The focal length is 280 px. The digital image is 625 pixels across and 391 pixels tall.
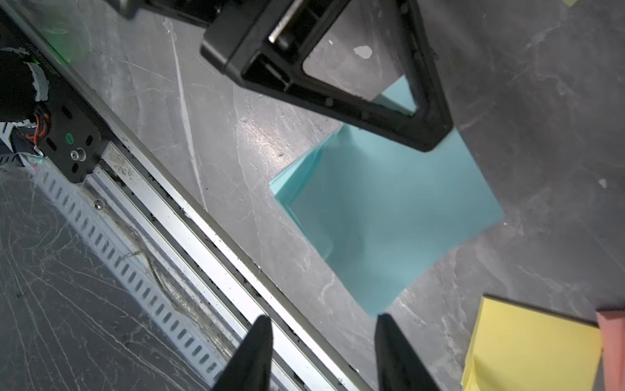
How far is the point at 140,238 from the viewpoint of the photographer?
0.957 feet

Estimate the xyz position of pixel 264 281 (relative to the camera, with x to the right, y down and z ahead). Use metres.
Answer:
(-0.045, 0.074, 0.266)

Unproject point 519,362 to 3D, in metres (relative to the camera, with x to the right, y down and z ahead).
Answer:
(0.152, 0.114, 0.210)

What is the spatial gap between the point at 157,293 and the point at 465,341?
297mm

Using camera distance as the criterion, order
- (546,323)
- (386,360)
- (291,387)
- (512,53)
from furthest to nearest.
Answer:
(291,387), (546,323), (512,53), (386,360)

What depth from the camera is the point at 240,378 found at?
70 millimetres

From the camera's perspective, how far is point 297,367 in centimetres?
27.0

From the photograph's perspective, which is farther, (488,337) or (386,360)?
(488,337)

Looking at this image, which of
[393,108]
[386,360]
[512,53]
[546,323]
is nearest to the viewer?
[386,360]

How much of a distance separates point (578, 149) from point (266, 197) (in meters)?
0.224

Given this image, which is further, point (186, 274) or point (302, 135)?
point (186, 274)

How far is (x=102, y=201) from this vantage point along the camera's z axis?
0.294 meters

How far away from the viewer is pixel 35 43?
0.278 meters

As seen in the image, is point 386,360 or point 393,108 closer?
point 386,360

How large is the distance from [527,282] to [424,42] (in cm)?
19.4

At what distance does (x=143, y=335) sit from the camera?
323 mm

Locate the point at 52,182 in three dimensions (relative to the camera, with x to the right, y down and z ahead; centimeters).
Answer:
(-29.1, -1.5, 31.0)

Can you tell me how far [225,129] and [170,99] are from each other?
0.202 ft

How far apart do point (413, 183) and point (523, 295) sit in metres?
0.159

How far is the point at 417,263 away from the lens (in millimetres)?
131

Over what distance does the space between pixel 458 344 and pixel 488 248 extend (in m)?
0.078

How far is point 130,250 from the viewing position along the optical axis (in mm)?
299

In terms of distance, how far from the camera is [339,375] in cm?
26.1
